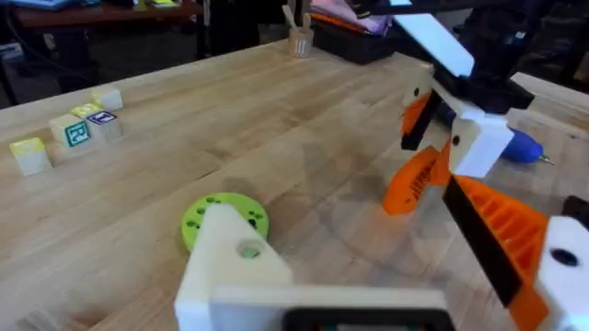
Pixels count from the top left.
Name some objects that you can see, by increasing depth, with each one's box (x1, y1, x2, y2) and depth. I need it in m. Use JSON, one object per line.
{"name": "lime green disc", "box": [181, 192, 269, 251], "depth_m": 0.360}
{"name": "wooden alphabet block", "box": [9, 137, 52, 177], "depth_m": 0.376}
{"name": "wooden alphabet block", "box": [49, 114, 90, 147], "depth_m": 0.427}
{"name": "wooden alphabet block", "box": [87, 111, 121, 143], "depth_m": 0.440}
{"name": "wooden alphabet block", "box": [70, 103, 102, 119], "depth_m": 0.454}
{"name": "wooden alphabet block", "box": [91, 85, 123, 111], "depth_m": 0.504}
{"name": "blue screwdriver", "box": [435, 103, 554, 165], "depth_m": 0.515}
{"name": "wooden cup", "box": [288, 28, 314, 58], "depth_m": 0.767}
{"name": "black storage bin", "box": [313, 20, 431, 64], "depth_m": 0.788}

